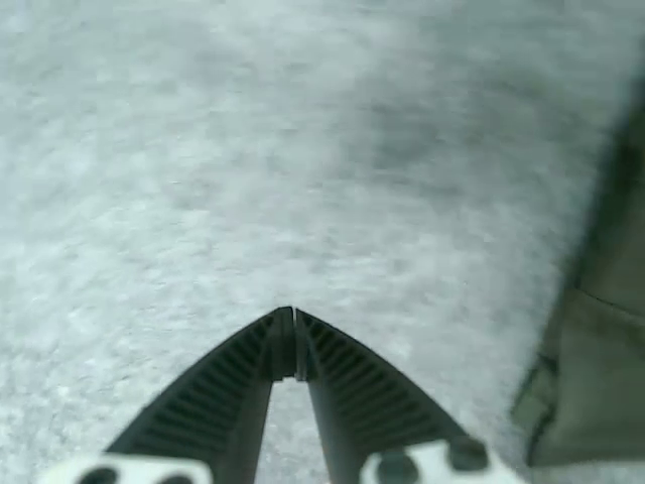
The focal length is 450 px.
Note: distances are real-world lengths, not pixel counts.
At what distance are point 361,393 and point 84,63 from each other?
6.48 inches

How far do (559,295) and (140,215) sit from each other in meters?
0.19

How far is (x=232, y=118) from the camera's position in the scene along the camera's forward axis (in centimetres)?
18.3

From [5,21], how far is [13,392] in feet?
0.55

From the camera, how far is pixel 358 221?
0.640ft

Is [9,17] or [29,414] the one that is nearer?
[9,17]

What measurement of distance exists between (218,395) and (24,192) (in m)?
0.15

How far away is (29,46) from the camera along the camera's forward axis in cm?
17.6

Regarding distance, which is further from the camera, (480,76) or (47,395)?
(47,395)

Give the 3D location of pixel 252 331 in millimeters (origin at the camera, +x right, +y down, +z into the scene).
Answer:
(-18, 23, 120)

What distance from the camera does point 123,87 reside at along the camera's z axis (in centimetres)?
18.0

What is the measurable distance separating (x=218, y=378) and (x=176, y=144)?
0.12 meters

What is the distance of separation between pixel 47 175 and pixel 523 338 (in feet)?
0.72

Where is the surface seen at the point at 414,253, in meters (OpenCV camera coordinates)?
(0.041, 0.004, 0.199)

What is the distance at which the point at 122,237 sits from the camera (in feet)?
0.65

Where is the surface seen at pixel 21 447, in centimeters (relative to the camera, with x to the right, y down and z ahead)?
(-15.3, 10.4, 23.2)

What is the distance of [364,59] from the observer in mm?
176

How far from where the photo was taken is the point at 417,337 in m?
0.21

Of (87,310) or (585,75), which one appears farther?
(87,310)

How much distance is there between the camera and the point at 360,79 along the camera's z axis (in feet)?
0.58

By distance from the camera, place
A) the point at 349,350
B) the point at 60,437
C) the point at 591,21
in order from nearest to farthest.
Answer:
the point at 349,350 → the point at 591,21 → the point at 60,437

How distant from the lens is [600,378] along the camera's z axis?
218mm

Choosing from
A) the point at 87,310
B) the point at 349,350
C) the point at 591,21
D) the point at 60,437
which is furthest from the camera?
the point at 60,437
